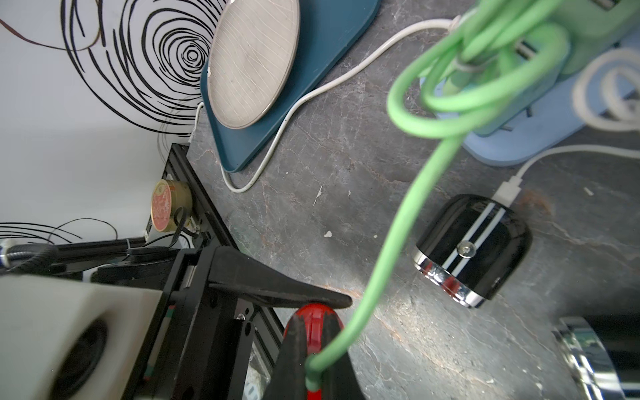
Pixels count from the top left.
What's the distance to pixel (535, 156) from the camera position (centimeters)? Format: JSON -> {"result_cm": 16}
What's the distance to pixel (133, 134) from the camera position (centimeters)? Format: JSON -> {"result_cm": 46}
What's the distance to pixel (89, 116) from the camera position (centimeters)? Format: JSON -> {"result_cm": 40}
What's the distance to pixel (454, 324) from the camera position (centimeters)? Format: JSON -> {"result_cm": 18}
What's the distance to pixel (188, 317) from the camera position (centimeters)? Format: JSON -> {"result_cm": 11}
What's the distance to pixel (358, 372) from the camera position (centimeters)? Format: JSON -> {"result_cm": 23}
